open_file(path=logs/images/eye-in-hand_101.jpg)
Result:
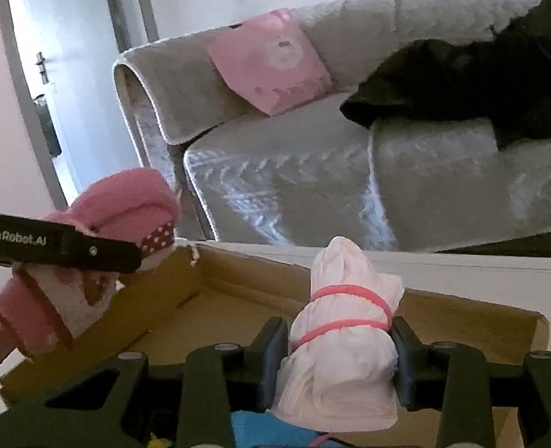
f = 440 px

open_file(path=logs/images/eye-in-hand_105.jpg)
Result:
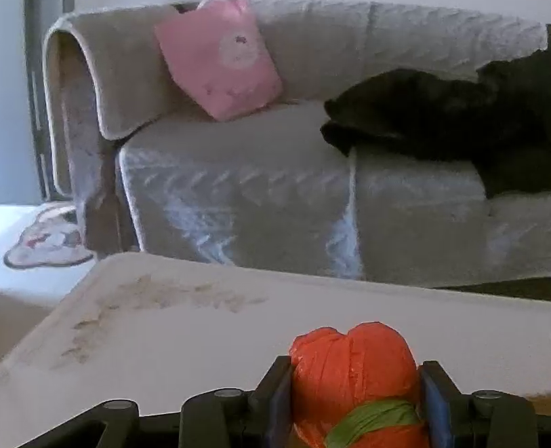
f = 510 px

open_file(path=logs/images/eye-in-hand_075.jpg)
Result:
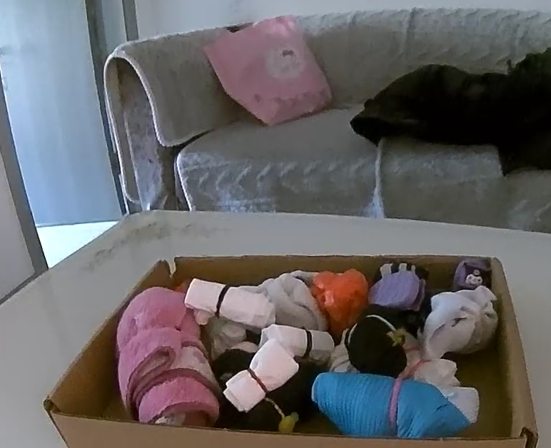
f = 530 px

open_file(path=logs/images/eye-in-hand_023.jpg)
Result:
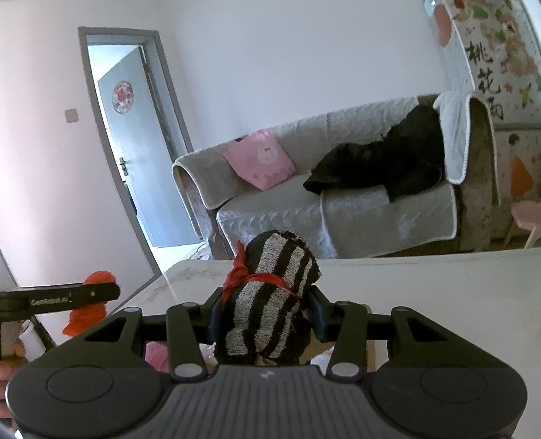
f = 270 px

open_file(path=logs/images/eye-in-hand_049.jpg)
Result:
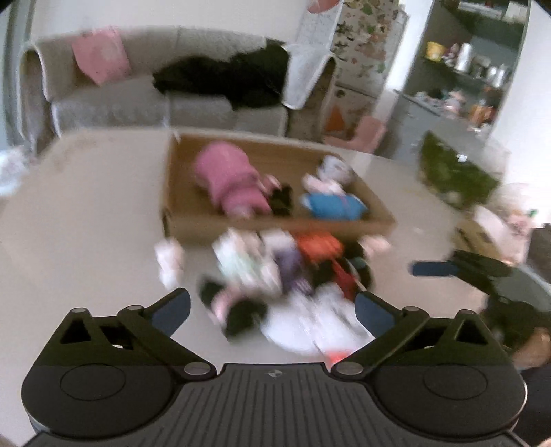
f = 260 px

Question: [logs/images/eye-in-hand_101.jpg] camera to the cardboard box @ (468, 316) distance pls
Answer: 0.8 ft

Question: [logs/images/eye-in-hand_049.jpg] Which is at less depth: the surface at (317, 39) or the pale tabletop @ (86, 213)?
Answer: the pale tabletop @ (86, 213)

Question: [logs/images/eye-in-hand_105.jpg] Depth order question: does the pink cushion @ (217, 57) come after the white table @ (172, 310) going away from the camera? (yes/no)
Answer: yes

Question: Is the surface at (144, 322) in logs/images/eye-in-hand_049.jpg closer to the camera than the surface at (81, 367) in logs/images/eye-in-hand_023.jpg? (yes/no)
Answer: no

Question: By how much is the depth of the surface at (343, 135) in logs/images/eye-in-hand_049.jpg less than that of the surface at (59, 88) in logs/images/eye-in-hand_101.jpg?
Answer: 1.9 ft

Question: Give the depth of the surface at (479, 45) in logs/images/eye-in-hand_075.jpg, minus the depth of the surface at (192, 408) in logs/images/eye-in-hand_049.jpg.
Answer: 5.0 ft

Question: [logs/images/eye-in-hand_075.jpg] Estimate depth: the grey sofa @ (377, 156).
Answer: 4.2 ft

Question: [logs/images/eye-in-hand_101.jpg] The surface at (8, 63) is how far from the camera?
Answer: 4.3 ft

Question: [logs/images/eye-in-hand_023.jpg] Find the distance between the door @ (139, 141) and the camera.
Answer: 7.1 ft

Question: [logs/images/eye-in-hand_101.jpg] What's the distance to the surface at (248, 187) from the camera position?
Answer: 4.1 ft

